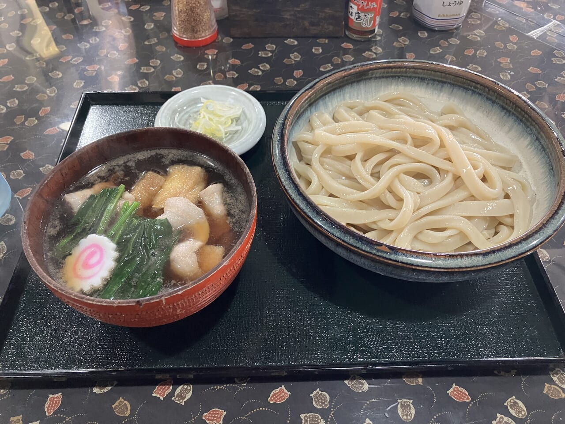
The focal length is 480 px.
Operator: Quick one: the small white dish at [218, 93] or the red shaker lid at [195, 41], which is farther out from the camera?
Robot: red shaker lid
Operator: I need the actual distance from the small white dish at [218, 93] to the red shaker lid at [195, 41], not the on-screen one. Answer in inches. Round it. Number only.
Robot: 5
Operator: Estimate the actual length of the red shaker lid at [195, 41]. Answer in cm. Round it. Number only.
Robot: 5
